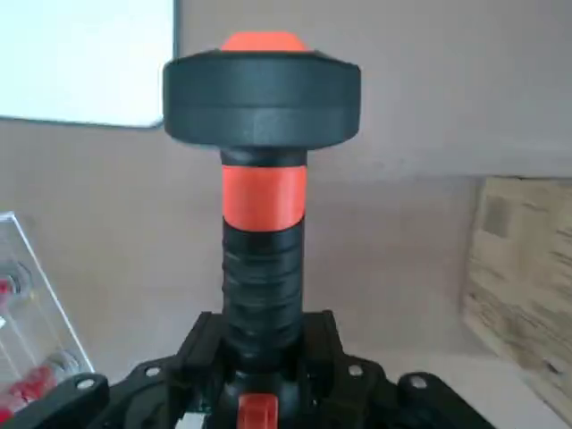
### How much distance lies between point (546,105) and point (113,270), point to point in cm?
Around 59.8 cm.

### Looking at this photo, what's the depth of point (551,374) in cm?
It's about 30.5 cm away.

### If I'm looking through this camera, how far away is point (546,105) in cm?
Approximately 42.6 cm.

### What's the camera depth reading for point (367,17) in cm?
Its depth is about 40.9 cm.

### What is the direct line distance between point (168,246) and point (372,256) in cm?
Looks like 27.2 cm.

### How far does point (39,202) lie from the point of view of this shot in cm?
About 45.1 cm.

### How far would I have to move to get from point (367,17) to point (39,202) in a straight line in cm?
Just about 47.7 cm.

